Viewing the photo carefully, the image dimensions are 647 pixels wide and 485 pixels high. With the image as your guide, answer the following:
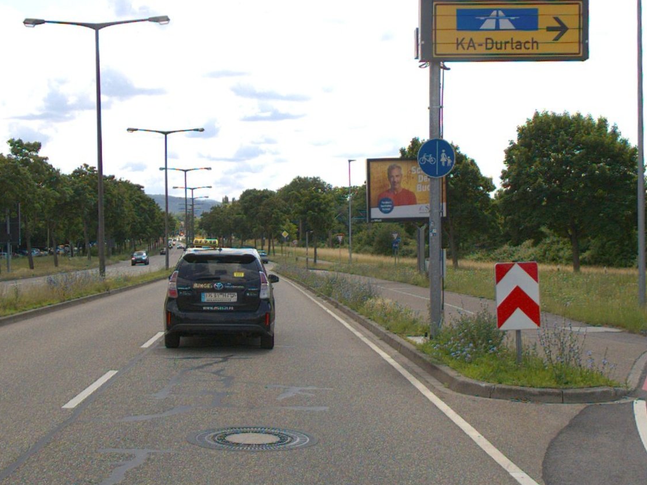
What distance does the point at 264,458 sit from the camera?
23.2ft

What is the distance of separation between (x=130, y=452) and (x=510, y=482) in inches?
113

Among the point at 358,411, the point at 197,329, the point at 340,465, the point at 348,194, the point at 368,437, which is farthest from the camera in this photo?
the point at 348,194

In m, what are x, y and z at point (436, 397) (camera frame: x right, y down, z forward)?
(1.26, 1.66, 10.51)

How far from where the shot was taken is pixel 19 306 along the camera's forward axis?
21.1m

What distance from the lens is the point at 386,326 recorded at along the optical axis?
17.6 metres

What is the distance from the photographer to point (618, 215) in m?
69.2

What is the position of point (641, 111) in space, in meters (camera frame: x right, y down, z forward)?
(7.37, -2.90, 22.15)

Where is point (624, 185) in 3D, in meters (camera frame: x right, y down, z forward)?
(21.84, -3.95, 69.29)

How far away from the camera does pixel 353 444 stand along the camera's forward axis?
25.2ft

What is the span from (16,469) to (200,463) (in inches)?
51.3

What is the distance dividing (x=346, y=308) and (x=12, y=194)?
49775 millimetres

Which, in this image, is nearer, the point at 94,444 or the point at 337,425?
the point at 94,444

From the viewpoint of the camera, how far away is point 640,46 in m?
22.2

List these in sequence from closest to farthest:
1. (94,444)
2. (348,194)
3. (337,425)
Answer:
(94,444) → (337,425) → (348,194)

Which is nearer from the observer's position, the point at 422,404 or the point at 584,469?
the point at 584,469

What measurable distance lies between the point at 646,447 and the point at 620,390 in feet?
8.72

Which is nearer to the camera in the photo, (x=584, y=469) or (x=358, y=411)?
(x=584, y=469)

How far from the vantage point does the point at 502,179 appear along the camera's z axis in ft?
248

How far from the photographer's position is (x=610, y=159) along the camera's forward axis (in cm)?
6875

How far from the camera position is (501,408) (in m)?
9.55

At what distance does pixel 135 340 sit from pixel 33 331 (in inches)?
127

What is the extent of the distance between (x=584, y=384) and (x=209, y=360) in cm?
544
